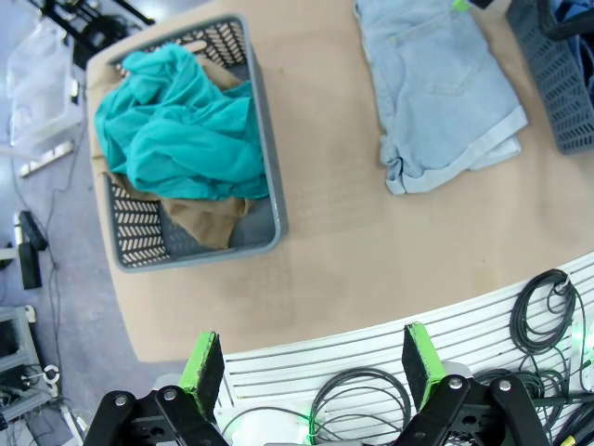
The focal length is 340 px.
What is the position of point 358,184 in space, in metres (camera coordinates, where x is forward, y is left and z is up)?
(0.477, -0.089, 0.056)

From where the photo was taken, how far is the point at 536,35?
1.217ft

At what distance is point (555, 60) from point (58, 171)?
2122mm

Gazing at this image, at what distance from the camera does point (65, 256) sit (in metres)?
1.55

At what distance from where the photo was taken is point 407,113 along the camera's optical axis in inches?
17.08

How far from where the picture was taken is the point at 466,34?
1.387 feet

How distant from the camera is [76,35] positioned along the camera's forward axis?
1.06 meters

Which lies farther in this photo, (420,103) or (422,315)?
(422,315)

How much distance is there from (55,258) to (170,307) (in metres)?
1.56

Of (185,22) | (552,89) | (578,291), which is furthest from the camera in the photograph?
(578,291)

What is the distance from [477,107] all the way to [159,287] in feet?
1.89

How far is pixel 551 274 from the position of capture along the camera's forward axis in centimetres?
55.0

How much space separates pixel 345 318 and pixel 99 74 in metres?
0.50

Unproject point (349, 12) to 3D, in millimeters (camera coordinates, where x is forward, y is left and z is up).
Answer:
(474, -87, 345)

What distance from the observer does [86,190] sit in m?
1.54

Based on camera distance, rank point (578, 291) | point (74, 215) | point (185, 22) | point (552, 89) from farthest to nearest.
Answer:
1. point (74, 215)
2. point (578, 291)
3. point (185, 22)
4. point (552, 89)

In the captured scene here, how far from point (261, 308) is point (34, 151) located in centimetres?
199.2

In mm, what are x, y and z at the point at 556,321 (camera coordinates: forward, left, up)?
(558, -566, -211)

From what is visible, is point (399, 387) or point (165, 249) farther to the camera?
point (399, 387)

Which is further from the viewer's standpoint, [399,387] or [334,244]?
[399,387]

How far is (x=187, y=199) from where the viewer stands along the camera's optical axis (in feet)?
1.39

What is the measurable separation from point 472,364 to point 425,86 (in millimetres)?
540

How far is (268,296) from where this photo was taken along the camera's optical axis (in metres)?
0.50
